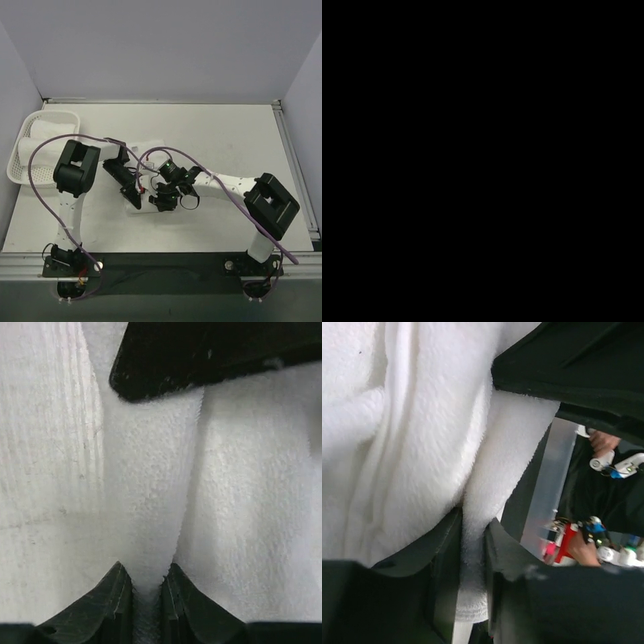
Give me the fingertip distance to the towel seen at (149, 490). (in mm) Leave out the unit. 35
